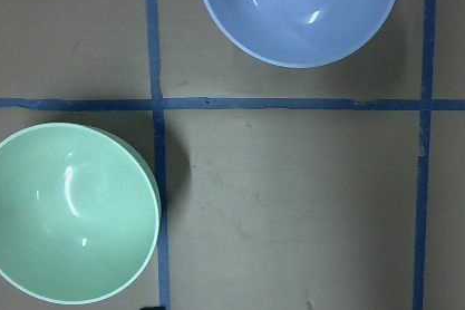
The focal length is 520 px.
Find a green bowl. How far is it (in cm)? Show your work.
Pixel: (67, 197)
Opposite edges: (65, 124), (65, 303)
Apparent size = 303 - 124 = 179 px
Real size ≈ 14.7 cm
Distance from the camera = focal length * real size / apparent size = 520 * 14.7 / 179 = 42.7 cm
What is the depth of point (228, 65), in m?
0.460
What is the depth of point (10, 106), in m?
0.470
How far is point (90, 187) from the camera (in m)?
0.472
